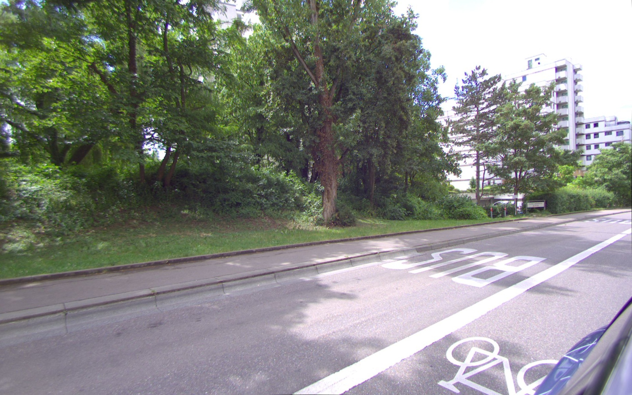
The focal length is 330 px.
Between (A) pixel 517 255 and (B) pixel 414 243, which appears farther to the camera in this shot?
(B) pixel 414 243

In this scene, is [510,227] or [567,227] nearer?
[510,227]

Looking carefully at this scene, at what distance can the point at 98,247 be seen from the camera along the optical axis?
8412mm

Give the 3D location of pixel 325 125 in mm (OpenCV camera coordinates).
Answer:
(573, -2682, 13377)

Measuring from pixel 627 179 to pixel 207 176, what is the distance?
45061 mm

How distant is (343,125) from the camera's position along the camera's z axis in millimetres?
12169

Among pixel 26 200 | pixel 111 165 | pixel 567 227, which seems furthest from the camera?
pixel 567 227

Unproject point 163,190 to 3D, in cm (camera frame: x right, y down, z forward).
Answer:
(-619, -13, 1366)

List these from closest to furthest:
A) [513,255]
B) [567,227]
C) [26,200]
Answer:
[513,255]
[26,200]
[567,227]

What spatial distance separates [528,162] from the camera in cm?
2211

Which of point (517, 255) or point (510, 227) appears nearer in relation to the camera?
point (517, 255)

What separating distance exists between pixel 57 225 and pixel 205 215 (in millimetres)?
4458

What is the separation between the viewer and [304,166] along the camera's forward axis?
26.8m

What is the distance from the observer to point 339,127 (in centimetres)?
1230

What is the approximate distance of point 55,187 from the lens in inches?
456

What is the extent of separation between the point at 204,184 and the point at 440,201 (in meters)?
15.7

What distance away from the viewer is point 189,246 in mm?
7864

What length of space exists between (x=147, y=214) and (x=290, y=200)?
5.80m

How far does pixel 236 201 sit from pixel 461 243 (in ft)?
28.7

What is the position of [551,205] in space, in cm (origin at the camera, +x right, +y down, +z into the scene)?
(1830, 88, 2491)

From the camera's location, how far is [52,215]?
1001cm

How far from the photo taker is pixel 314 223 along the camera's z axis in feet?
44.4

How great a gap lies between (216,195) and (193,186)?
1.31 meters
